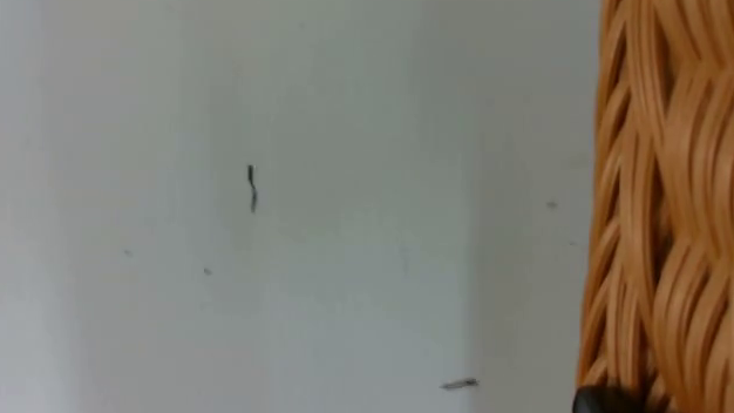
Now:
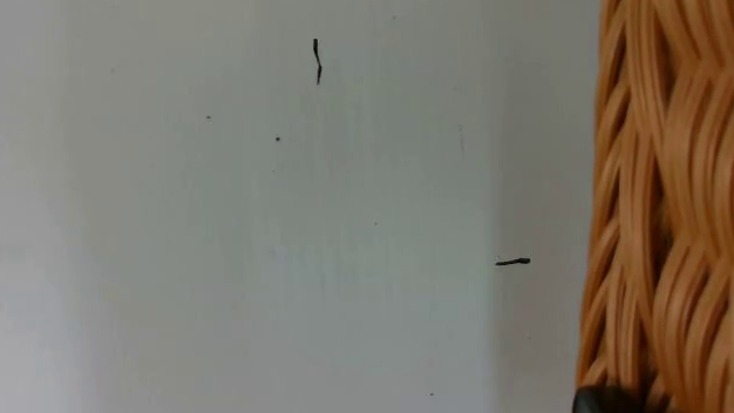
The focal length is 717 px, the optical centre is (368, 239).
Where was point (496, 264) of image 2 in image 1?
[443, 387]
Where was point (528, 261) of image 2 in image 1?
[477, 382]
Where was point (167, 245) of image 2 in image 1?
[81, 392]
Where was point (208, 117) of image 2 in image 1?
[130, 250]
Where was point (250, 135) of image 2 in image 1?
[177, 266]
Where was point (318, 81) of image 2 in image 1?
[252, 207]
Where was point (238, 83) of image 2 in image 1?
[164, 212]
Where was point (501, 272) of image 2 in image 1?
[448, 394]
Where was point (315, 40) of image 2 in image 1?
[250, 167]
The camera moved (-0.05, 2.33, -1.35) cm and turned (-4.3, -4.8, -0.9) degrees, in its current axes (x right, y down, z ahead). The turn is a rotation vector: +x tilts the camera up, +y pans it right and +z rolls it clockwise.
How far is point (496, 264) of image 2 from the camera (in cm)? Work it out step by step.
In image 1: (443, 387)
Lens distortion: small
With the camera's turn undone = (443, 387) rotated by (4.3, 4.8, 0.9) degrees = (501, 335)
Shift in y = 335 - 264 = 71 px
Pixels from centre = 335 - 239 = 96 px
Depth = (focal length * move down - pixels from centre * move ahead) / shift = (717 * 2.33 - 96 * (-1.35)) / 71 = (1670.61 - (-129.6)) / 71 = 1800.21 / 71 = 25.4 cm
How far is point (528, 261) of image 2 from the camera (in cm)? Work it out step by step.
In image 1: (477, 382)
Lens distortion: small
With the camera's turn undone = (477, 382) rotated by (4.3, 4.8, 0.9) degrees = (536, 331)
Shift in y = 331 - 261 = 70 px
Pixels from centre = 331 - 239 = 92 px
Depth = (focal length * move down - pixels from centre * move ahead) / shift = (717 * 2.33 - 92 * (-1.35)) / 70 = (1670.61 - (-124.2)) / 70 = 1794.81 / 70 = 25.6 cm
